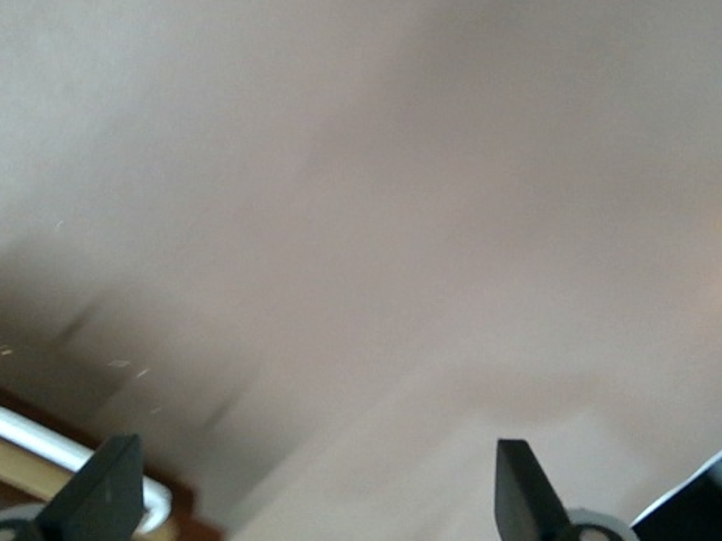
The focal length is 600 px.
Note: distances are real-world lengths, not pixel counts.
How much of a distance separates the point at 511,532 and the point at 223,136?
1.432ft

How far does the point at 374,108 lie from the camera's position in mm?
516

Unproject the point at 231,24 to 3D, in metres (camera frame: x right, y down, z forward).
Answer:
(-0.103, -0.196, 0.468)

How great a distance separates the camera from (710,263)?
651mm

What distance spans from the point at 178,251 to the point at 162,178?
7.0cm

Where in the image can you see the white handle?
[50, 450]

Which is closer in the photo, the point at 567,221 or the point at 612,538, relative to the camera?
the point at 612,538

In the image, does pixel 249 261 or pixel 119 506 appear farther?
pixel 249 261

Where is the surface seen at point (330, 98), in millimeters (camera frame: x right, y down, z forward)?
(-26, -147, 507)

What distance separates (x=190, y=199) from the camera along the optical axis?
528 mm

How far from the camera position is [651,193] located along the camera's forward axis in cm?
59.9

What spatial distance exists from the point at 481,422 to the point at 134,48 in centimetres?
52.6

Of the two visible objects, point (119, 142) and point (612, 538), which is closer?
point (612, 538)

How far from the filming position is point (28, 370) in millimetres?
579

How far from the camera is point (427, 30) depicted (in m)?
0.493

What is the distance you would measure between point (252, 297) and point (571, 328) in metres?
0.345

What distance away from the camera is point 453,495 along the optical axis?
746mm

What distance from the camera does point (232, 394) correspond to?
0.628m
